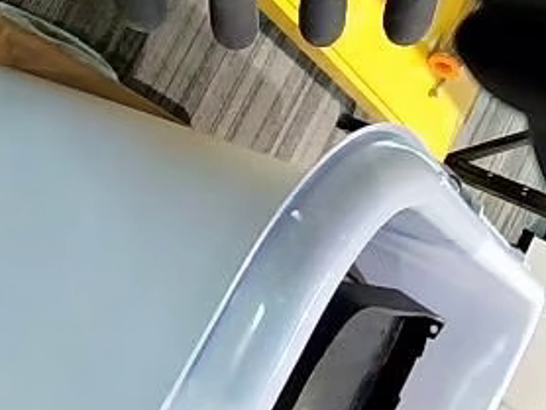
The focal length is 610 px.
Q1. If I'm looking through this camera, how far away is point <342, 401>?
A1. Its depth is about 41 centimetres.

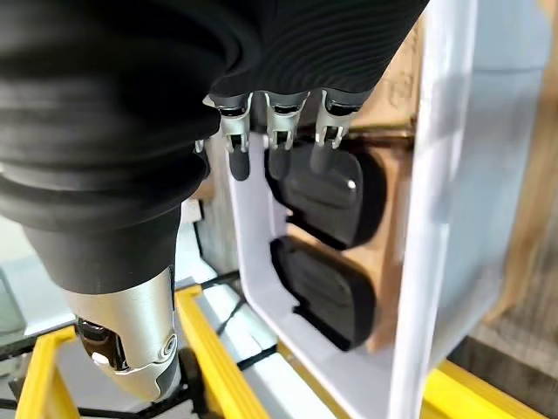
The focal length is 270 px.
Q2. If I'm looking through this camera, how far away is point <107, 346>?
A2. Its depth is about 8 centimetres.

